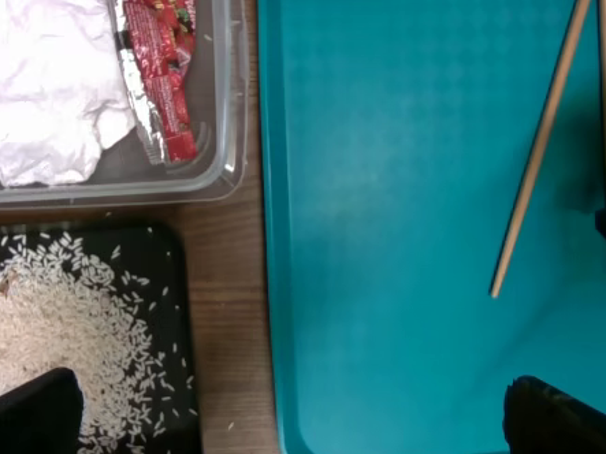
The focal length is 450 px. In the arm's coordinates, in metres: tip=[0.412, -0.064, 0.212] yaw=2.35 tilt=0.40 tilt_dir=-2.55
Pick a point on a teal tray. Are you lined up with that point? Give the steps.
Teal tray: pixel (408, 73)
Going straight down, the gripper lands at: (270, 268)
Error right in the image ≈ 0.094 m
Error up in the image ≈ 0.135 m
Image right, in the arm's axes = (cos(yaw), sin(yaw)) = (cos(2.35), sin(2.35)) = (-0.703, 0.711)
Image up, in the arm's axes = (-sin(yaw), cos(yaw)) = (-0.711, -0.703)
Move = error right × image right + error up × image up = 0.094 × (-0.703, 0.711) + 0.135 × (-0.711, -0.703) = (-0.162, -0.028) m
New position = tip + move = (0.412, -0.064) + (-0.162, -0.028) = (0.250, -0.092) m
Length of the move = √((-0.162)² + (-0.028)²) = 0.164 m
Lined up (within 0.02 m)? 0.164 ≥ 0.02, so no
